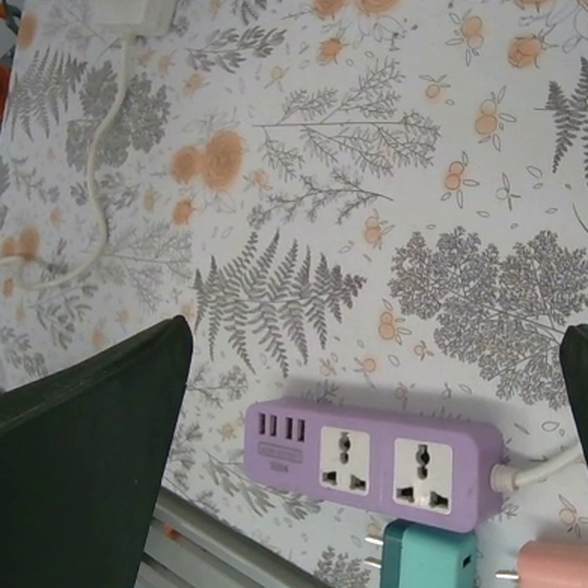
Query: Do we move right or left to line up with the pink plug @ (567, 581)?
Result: Right
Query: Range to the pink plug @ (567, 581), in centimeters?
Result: 26.3 cm
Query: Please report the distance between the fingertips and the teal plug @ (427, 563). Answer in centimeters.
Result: 20.5 cm
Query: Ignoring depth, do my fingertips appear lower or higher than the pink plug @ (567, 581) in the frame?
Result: Higher
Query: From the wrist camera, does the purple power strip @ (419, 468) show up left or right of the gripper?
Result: Right
